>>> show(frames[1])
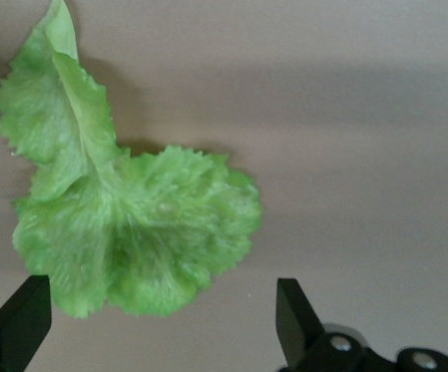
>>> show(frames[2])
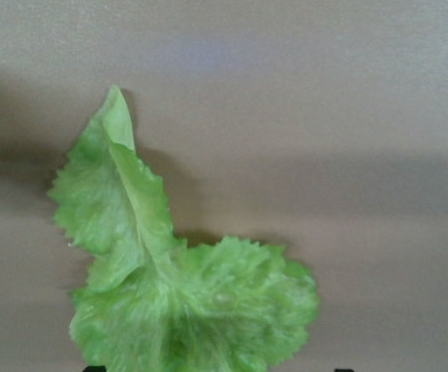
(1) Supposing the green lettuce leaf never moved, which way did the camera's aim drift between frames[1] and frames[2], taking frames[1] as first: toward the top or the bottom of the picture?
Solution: The top.
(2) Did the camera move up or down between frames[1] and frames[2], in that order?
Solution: Up.
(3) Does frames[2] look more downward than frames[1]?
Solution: No.
